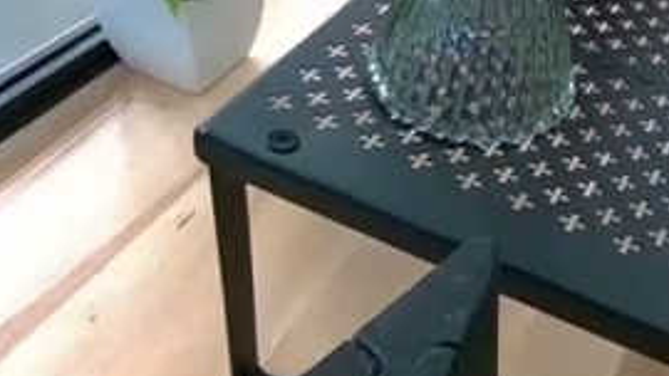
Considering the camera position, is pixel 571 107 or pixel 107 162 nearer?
pixel 571 107

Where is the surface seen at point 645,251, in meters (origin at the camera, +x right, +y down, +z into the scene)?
(0.085, 0.018, 0.210)

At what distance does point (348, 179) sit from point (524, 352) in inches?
6.45

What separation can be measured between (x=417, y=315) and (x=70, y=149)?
15.20 inches

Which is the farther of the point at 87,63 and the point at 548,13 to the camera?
the point at 87,63

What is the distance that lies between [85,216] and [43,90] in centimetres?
8.5

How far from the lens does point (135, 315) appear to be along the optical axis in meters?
0.369

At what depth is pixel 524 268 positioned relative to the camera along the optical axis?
8.15 inches

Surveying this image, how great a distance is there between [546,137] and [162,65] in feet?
0.906

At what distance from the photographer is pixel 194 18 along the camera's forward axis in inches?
16.85

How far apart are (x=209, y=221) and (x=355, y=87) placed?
6.62 inches

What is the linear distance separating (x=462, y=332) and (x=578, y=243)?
146mm

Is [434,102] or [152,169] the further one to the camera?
[152,169]

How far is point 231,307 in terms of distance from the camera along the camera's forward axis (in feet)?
1.000

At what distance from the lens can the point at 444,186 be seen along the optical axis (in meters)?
0.228

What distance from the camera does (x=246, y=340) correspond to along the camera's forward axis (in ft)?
1.060

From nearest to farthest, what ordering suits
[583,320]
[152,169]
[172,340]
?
[583,320] → [172,340] → [152,169]

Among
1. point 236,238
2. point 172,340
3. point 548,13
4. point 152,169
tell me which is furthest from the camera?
point 152,169

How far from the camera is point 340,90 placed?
0.258 metres

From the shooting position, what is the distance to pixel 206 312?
0.369m

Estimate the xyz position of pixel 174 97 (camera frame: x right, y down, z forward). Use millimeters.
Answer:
(-85, -51, 472)

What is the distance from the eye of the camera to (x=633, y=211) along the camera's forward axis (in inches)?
8.73

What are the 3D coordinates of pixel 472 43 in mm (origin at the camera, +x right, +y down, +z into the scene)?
(40, -42, 232)
